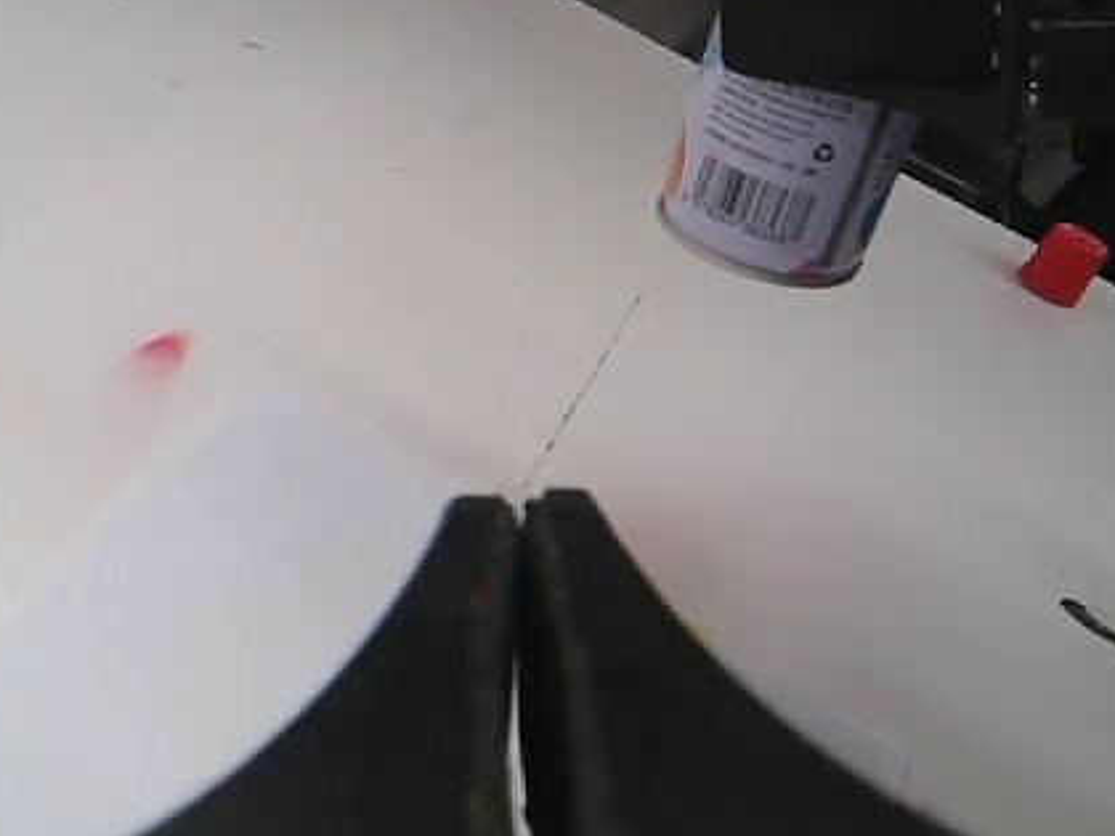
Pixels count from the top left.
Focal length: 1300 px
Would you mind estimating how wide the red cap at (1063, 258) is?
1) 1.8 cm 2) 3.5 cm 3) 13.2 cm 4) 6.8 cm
2

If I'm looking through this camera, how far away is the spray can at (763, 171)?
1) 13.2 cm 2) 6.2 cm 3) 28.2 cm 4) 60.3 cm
3

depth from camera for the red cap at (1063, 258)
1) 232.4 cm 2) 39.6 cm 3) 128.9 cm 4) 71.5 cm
4

